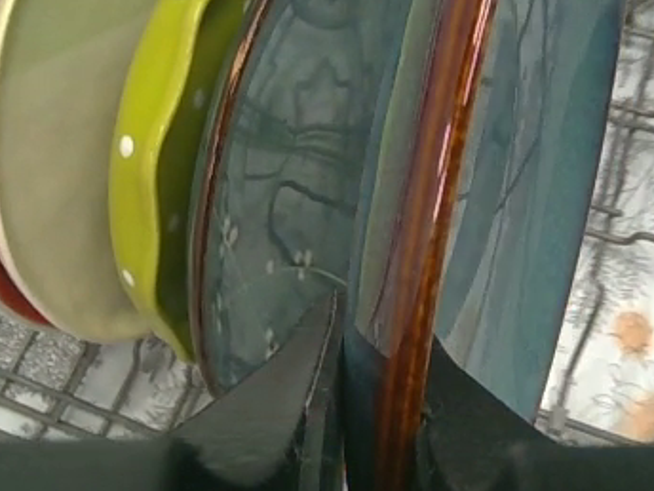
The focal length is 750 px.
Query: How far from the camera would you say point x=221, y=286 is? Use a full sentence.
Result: Measured from the camera, point x=221, y=286 is 22.8cm away.
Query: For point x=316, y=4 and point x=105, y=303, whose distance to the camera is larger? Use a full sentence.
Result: From the camera's viewpoint, the farther of point x=316, y=4 and point x=105, y=303 is point x=105, y=303.
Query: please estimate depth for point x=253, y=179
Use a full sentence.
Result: As far as I can tell, point x=253, y=179 is 22.5cm from the camera.
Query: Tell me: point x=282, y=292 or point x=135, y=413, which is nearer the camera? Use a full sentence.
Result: Comparing how far point x=282, y=292 and point x=135, y=413 are from the camera, the nearer is point x=282, y=292.
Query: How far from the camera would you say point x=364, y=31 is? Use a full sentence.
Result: The distance between the lens and point x=364, y=31 is 26.8cm.
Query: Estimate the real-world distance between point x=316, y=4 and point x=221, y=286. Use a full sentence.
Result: The segment joining point x=316, y=4 and point x=221, y=286 has a length of 9.2cm.
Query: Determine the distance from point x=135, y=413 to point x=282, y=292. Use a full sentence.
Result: As the crow flies, point x=135, y=413 to point x=282, y=292 is 14.5cm.
